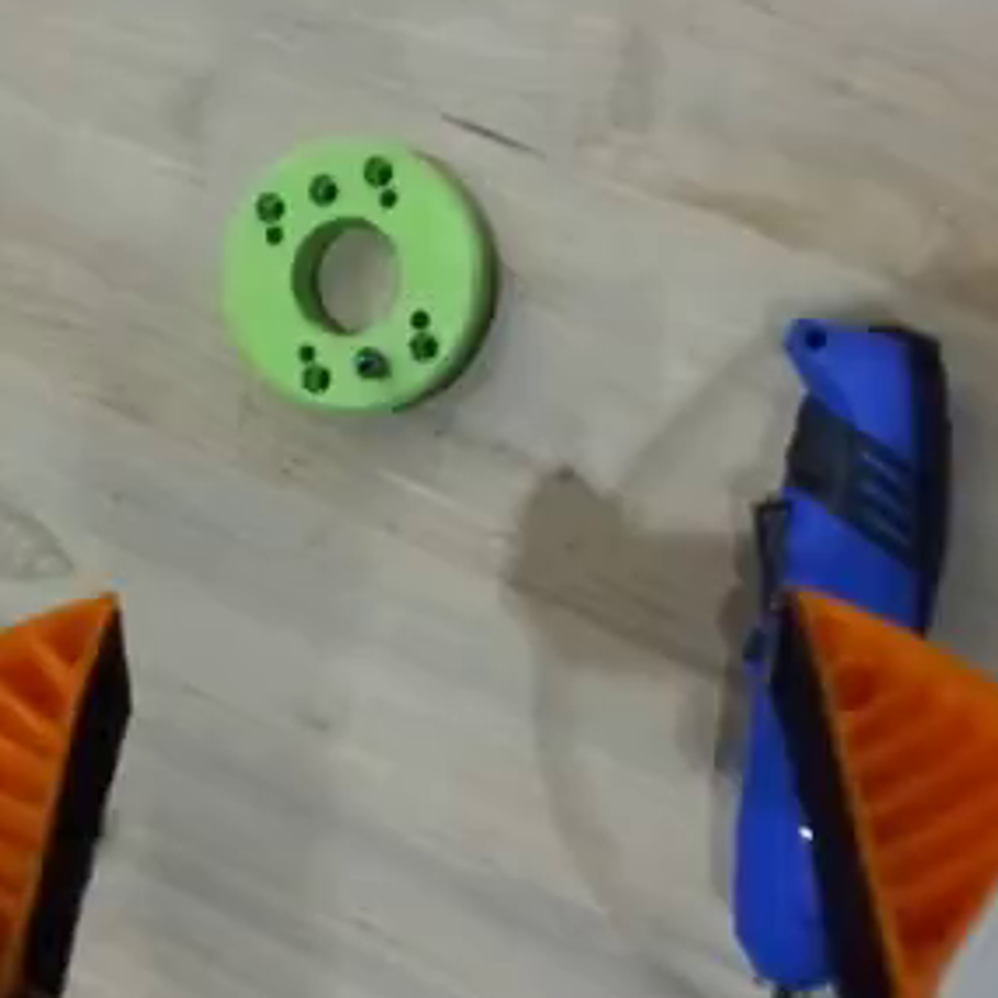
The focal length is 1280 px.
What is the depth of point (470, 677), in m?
0.443
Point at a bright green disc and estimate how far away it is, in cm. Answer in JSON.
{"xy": [348, 183], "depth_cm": 41.0}
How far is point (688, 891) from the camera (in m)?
0.434
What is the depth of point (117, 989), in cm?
49.9
